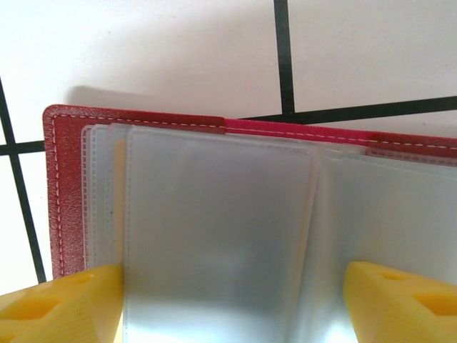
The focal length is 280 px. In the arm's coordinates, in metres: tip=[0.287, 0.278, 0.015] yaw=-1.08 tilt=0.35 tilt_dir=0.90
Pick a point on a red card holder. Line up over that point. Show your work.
Red card holder: pixel (64, 121)
Going straight down, the gripper lands at: (234, 278)
Gap right in the image ~ -0.054 m
Gap up in the image ~ 0.052 m
Image right, in the arm's axes = (cos(yaw), sin(yaw)) = (cos(-1.08), sin(-1.08)) = (0.471, -0.882)
Image up, in the arm's axes = (-sin(yaw), cos(yaw)) = (0.882, 0.471)
Move = gap right * image right + gap up * image up = -0.054 * (0.471, -0.882) + 0.052 * (0.882, 0.471) = (0.020, 0.072) m
Goal = tip + move = (0.287, 0.278) + (0.020, 0.072) = (0.307, 0.350) m
Distance to move = sqrt(0.020**2 + 0.072**2) = 0.075 m
Lined up already (within 0.02 m)? 0.075 >= 0.02, so no
